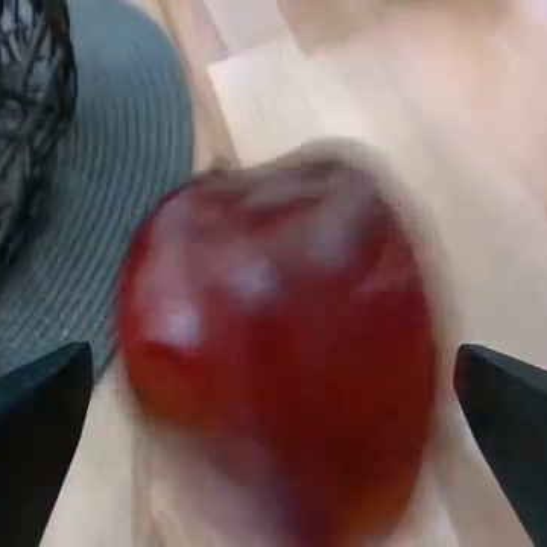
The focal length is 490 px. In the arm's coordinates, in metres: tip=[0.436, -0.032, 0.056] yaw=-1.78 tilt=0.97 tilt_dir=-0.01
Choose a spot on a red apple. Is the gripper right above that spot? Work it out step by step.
Red apple: at (277, 321)
Spot straight below the gripper: (278, 363)
Offset right in the image ≈ 0.004 m
Offset up in the image ≈ -0.001 m
Image right, in the arm's axes = (cos(yaw), sin(yaw)) = (cos(-1.78), sin(-1.78)) = (-0.208, -0.978)
Image up, in the arm's axes = (-sin(yaw), cos(yaw)) = (0.978, -0.208)
Move = offset right × image right + offset up × image up = 0.004 × (-0.208, -0.978) + (-0.001) × (0.978, -0.208) = (-0.002, -0.004) m
New position = tip + move = (0.436, -0.032) + (-0.002, -0.004) = (0.434, -0.036) m
Distance to move = √((-0.002)² + (-0.004)²) = 0.004 m
Lined up (within 0.02 m)? 0.004 < 0.02, so yes
